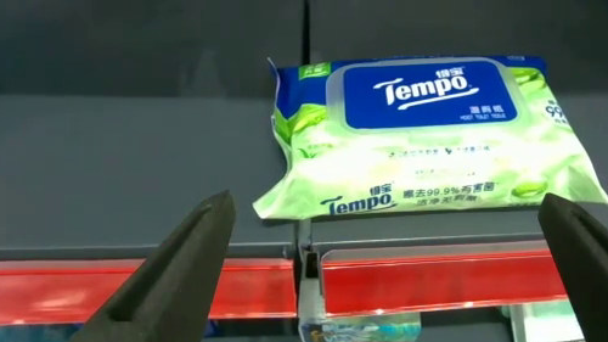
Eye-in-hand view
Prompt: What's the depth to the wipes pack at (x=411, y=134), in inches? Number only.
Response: 8.6

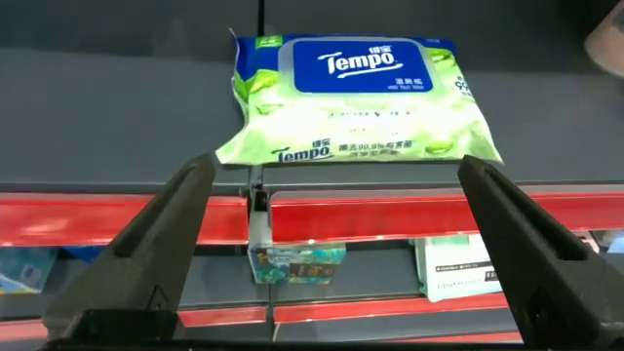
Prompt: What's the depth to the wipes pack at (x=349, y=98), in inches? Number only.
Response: 8.4

